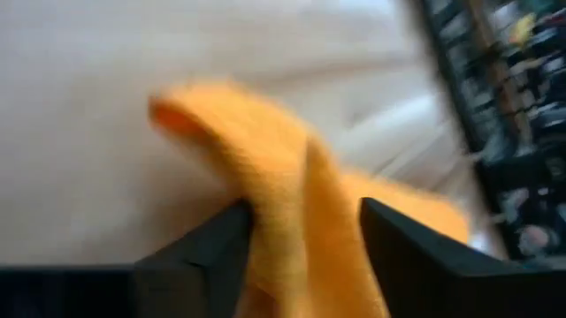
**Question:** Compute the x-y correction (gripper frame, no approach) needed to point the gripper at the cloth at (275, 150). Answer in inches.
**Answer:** Left 0.5 in; up 0.8 in.

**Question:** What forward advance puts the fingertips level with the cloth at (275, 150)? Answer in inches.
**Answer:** 0.5 in.

